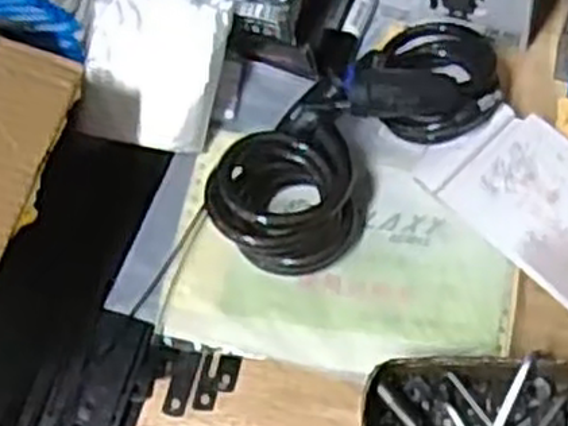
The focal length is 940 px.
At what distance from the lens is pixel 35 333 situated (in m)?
0.654

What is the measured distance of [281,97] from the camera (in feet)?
2.339

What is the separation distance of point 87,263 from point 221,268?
9.0 centimetres

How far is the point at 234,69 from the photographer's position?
2.306ft

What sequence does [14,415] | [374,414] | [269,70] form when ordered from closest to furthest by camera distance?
1. [374,414]
2. [14,415]
3. [269,70]

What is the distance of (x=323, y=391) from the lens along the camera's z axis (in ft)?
2.044

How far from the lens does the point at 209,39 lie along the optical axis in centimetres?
65.8

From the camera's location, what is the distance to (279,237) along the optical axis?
25.29 inches

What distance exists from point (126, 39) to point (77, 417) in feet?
0.827

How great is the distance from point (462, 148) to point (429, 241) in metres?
0.070

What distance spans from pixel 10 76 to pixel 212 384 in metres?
0.228

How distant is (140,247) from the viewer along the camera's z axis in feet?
2.186

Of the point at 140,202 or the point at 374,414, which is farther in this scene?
the point at 140,202

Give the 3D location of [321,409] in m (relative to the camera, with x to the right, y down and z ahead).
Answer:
(0.025, 0.130, 0.620)

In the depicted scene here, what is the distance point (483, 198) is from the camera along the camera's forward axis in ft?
2.091

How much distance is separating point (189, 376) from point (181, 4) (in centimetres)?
24.7

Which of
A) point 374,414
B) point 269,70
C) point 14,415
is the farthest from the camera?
point 269,70

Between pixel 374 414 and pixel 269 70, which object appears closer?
pixel 374 414

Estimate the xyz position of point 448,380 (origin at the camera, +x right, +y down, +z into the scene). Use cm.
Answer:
(10.4, 10.6, 58.6)

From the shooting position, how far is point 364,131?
685 millimetres

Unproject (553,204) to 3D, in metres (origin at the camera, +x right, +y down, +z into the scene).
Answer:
(0.182, -0.007, 0.622)

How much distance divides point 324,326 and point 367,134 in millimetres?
146
